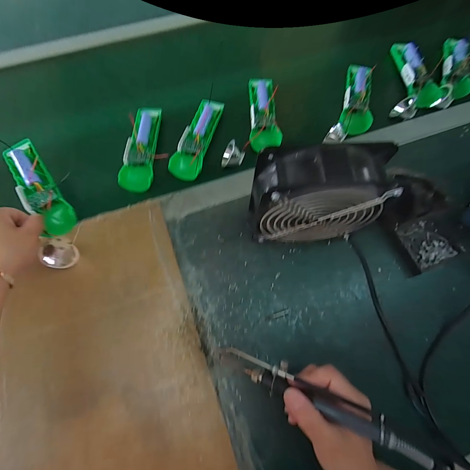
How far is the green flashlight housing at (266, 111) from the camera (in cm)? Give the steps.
Edges: (257, 78), (259, 152)
Physical size ≈ 12.8 cm
Size in pixels = √((259 − 257)² + (152 − 78)²) = 74 px
Focal length ≈ 260 px
Depth = focal length × physical size ÷ size in pixels = 260 × 12.8 ÷ 74 = 45.0 cm
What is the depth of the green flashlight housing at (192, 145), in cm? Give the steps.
Edges: (209, 100), (180, 179)
Physical size ≈ 14.3 cm
Size in pixels = √((209 − 180)² + (179 − 100)²) = 84 px
Depth = focal length × physical size ÷ size in pixels = 260 × 14.3 ÷ 84 = 44.3 cm
